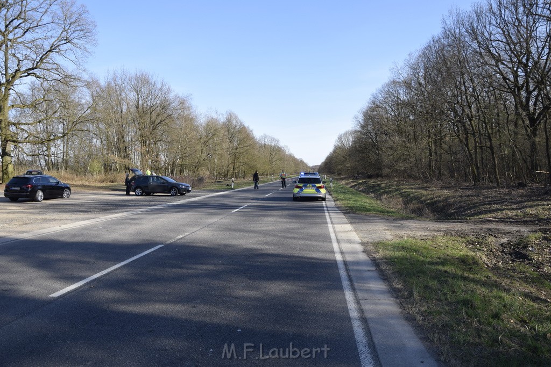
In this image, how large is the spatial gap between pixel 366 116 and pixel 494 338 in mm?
59989

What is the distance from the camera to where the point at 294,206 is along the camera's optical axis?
66.8 feet

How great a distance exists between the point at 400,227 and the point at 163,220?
8.30 m

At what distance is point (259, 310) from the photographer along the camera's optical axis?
501 cm

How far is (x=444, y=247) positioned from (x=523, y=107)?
18321 millimetres

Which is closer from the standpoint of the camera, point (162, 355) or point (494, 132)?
point (162, 355)

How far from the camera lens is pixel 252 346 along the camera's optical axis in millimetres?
3980

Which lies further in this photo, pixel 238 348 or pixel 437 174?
pixel 437 174

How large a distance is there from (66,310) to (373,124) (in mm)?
56878

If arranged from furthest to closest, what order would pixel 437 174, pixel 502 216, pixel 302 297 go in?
pixel 437 174 → pixel 502 216 → pixel 302 297

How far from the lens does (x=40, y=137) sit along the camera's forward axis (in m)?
34.5

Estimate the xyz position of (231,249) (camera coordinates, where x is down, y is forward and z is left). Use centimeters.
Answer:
(152, 898, 102)

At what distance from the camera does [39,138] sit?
3441 cm

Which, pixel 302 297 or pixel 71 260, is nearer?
pixel 302 297

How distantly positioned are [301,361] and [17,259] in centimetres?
683

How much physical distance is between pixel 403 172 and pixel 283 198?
104 feet

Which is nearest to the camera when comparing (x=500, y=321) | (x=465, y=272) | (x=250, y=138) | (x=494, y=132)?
(x=500, y=321)

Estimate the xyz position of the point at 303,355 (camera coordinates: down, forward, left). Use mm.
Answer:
(1681, 3797, -271)

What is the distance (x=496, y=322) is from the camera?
4.48 metres

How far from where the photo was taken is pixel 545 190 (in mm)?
19281

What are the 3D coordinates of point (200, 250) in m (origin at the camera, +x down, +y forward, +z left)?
(1.51, 8.80, 1.69)

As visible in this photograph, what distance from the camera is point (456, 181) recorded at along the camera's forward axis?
1507 inches

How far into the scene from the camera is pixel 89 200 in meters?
23.3
